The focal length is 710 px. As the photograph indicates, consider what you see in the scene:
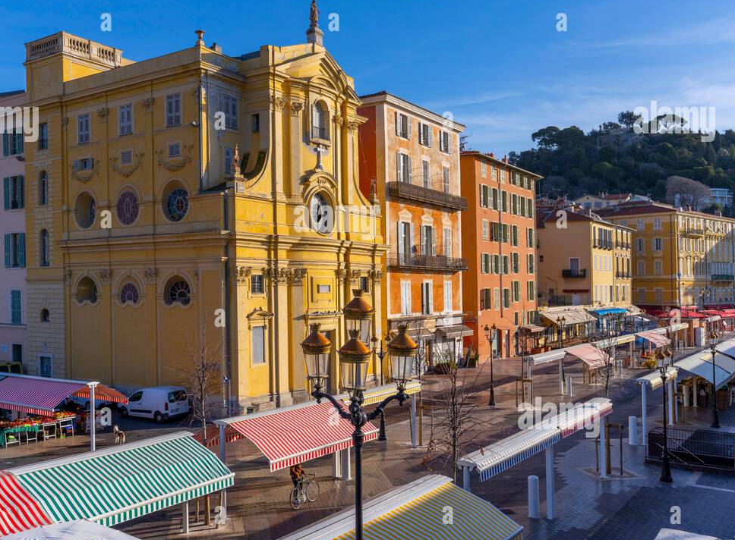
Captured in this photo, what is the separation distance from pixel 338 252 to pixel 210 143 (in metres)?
9.28

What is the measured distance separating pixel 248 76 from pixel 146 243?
380 inches

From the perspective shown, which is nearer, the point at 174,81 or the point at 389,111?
the point at 174,81

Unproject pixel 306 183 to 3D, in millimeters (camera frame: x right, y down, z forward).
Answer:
(-3145, -4429, 36028)

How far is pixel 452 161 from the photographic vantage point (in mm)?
50718

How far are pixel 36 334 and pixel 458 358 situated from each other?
27.6 meters

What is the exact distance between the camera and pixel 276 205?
112ft

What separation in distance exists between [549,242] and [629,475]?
50586mm

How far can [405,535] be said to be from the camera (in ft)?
36.0

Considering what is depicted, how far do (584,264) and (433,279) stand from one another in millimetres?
26650

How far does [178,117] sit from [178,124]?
0.34 meters

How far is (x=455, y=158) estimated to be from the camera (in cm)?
5123

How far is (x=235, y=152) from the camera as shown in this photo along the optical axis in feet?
113

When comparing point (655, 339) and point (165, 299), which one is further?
point (655, 339)

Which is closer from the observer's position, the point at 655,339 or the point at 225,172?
the point at 225,172

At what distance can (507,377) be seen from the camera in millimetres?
46153

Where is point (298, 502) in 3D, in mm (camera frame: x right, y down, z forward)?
(-1933, 6445, 19615)

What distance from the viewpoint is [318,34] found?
126 ft

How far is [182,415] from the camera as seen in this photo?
31.6m

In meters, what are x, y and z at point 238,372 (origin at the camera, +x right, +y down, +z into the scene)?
(-5.80, 4.59, 31.60)

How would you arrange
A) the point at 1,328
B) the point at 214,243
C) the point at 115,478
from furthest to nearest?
1. the point at 1,328
2. the point at 214,243
3. the point at 115,478

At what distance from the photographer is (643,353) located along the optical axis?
169 feet

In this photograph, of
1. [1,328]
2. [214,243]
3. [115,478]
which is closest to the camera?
[115,478]
